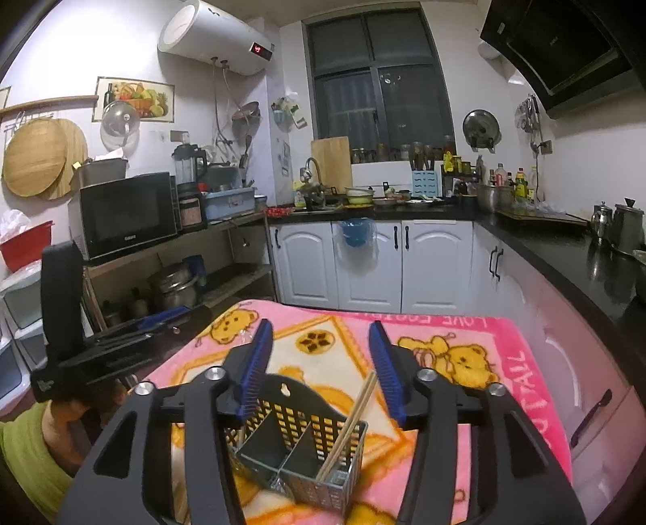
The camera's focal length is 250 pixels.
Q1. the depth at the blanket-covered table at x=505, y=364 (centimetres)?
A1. Approx. 35 cm

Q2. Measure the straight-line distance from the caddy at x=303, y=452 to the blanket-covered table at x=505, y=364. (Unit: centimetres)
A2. Approx. 40 cm

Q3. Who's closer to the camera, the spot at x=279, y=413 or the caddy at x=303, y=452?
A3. The caddy at x=303, y=452

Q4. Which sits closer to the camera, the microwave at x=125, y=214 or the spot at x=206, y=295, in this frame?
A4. The microwave at x=125, y=214

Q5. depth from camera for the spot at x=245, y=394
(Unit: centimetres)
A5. Approx. 7 cm

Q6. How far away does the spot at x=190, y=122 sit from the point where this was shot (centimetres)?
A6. Approx. 128 cm

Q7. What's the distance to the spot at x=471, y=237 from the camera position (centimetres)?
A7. Approx. 116 cm

